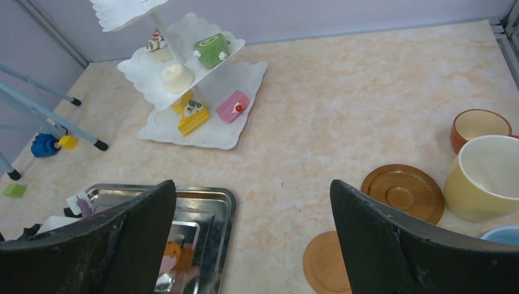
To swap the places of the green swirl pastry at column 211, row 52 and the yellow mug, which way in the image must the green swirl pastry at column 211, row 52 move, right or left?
right
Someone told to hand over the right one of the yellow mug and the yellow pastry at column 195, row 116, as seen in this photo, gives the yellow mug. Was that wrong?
no
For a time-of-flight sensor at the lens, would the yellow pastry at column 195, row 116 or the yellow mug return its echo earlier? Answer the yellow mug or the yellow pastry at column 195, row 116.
the yellow mug
